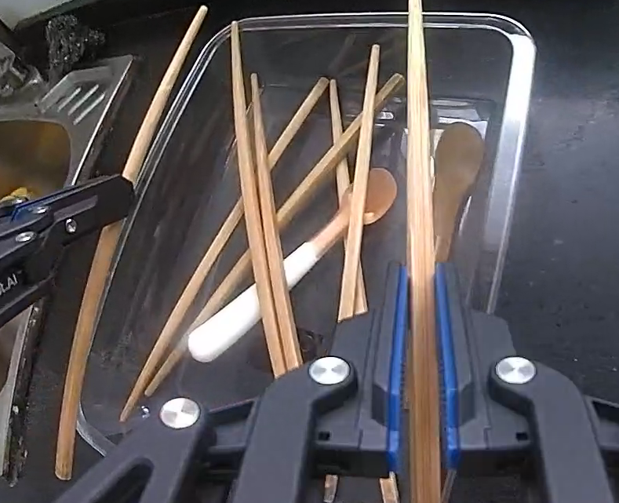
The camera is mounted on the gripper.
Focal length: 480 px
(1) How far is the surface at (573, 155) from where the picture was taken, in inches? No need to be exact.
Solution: 8 inches
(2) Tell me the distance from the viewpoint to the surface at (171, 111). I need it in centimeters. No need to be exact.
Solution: 28 centimeters
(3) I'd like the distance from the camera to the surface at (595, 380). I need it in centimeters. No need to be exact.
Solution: 18 centimeters
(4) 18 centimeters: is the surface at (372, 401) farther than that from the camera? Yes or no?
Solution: no
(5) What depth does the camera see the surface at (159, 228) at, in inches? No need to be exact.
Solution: 11 inches
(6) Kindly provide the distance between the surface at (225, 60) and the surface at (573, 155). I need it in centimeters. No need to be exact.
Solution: 22 centimeters
